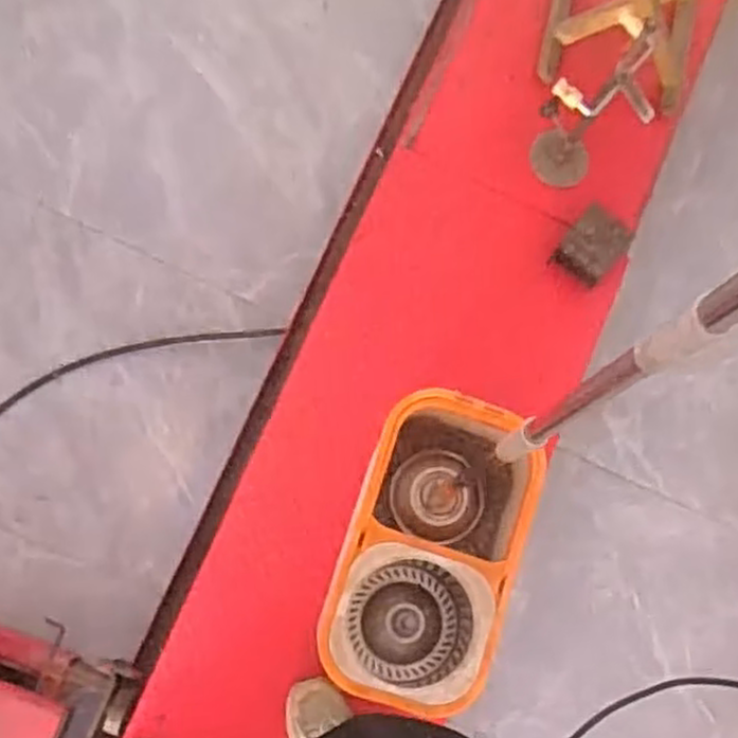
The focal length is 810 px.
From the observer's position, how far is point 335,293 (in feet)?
4.732

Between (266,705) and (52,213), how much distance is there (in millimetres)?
947

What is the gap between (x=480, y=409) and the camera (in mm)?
1137

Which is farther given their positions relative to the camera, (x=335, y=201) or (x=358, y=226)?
(x=335, y=201)

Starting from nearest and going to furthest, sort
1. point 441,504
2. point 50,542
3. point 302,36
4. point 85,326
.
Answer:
point 441,504 < point 50,542 < point 85,326 < point 302,36

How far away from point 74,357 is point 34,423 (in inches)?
5.69

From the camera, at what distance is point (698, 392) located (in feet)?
5.214

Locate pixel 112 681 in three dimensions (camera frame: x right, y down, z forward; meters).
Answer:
(-0.409, 0.499, 1.227)

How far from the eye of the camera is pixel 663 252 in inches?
68.20

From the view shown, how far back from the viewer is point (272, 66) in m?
1.652

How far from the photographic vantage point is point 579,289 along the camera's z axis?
146.2 centimetres

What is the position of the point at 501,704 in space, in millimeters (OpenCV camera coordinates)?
(251, 631, 1421)

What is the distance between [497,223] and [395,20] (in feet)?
1.688

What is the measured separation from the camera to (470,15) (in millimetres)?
1560

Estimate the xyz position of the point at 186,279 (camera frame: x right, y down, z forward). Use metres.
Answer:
(-0.328, -0.148, 1.546)

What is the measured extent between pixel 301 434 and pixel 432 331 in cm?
30.4

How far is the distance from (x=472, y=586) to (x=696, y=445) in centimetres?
75.4

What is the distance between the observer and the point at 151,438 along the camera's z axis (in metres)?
1.416

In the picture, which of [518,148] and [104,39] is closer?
[518,148]

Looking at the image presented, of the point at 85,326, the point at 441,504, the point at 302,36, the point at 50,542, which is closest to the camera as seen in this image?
the point at 441,504

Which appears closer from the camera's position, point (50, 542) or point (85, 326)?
point (50, 542)

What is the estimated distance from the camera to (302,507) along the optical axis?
1.308m

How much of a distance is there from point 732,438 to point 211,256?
1057 millimetres
